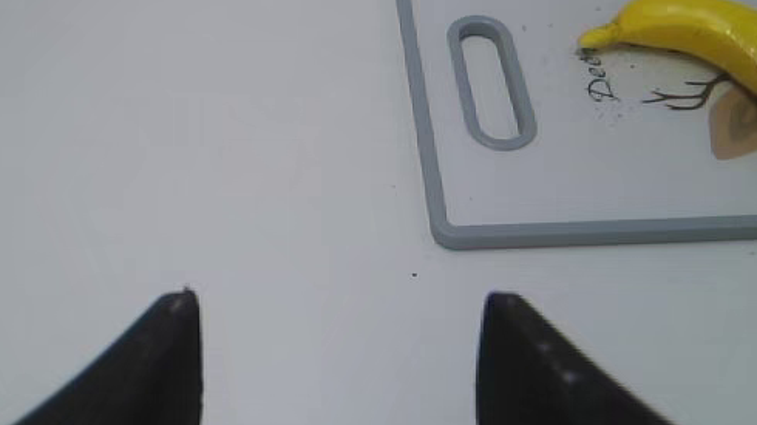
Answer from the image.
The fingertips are 22.3 cm off the tabletop.
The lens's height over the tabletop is 33.7 cm.
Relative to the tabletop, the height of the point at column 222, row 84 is 0.0 cm.
